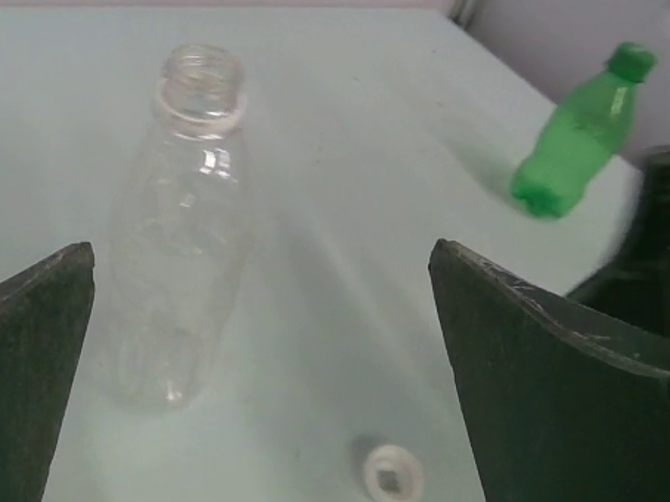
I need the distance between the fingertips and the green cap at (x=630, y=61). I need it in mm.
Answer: ~413 millimeters.
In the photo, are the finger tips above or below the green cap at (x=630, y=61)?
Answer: Below.
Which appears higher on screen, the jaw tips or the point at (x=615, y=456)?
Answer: The jaw tips.
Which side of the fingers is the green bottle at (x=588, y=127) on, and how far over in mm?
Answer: 263 millimeters to the right.
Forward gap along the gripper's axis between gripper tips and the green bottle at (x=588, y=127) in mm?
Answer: ~256 millimeters.
